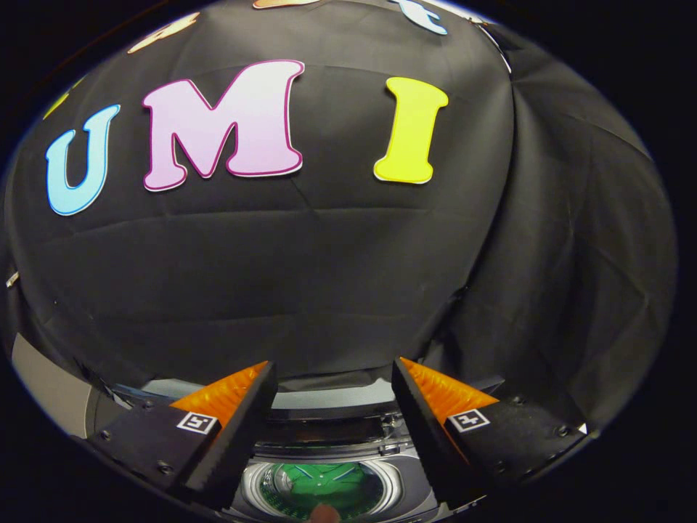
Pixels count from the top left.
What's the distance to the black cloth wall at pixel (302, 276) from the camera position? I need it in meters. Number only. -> 0.622
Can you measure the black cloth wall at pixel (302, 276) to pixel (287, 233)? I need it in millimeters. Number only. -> 143
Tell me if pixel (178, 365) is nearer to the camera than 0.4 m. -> no
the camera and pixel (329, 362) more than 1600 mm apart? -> no
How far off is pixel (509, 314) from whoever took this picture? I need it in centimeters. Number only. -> 61.2
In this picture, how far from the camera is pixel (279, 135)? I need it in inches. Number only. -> 16.4
